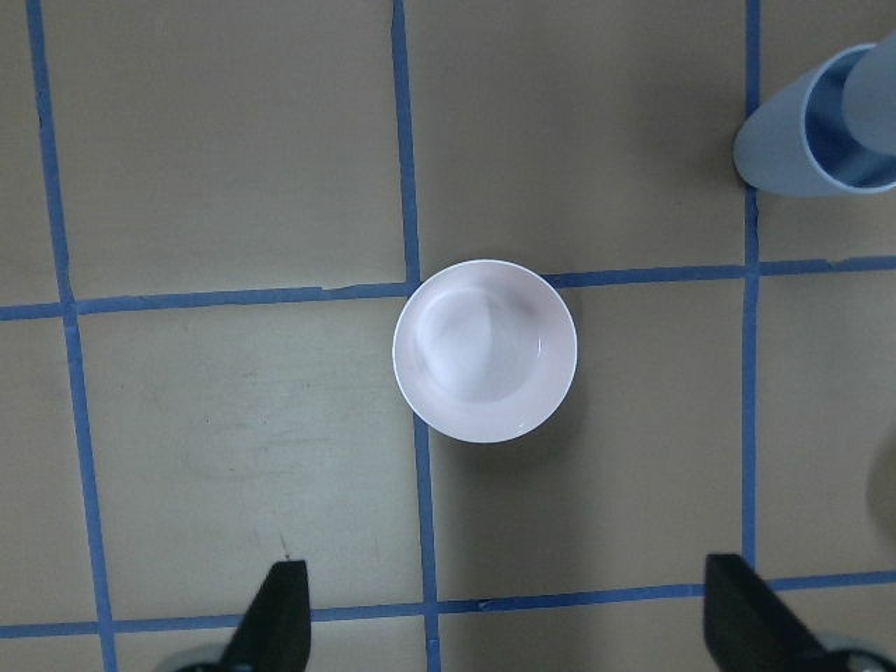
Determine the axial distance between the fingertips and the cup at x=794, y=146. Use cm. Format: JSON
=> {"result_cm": 21.5}
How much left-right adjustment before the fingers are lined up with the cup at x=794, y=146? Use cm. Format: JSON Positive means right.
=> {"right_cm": 17.8}
